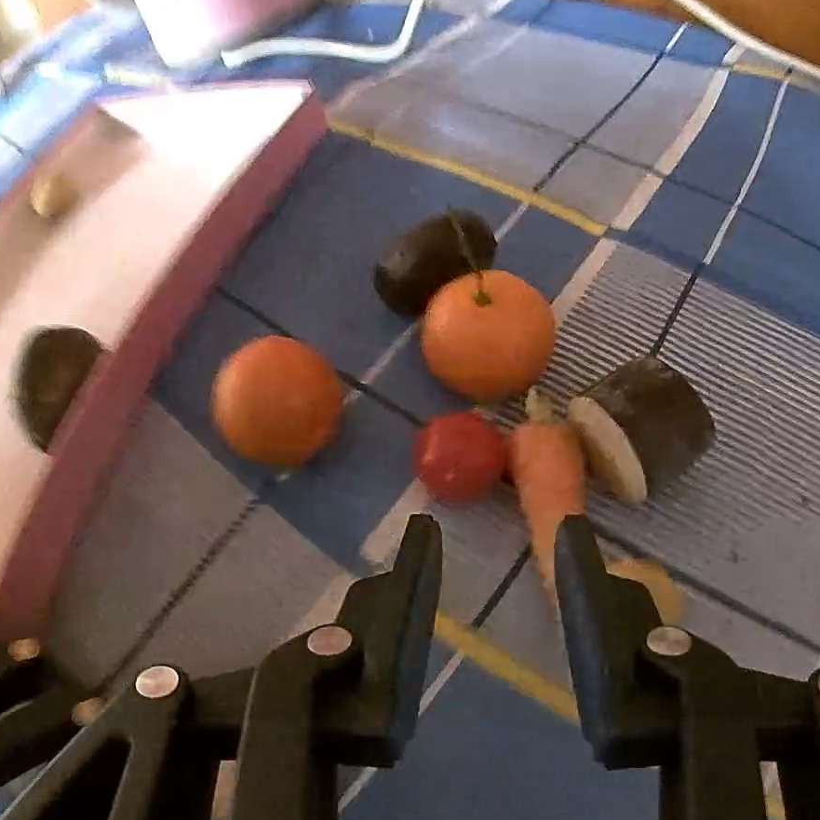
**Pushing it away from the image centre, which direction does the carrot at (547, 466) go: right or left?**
right

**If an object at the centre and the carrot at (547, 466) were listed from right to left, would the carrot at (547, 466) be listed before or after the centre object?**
before

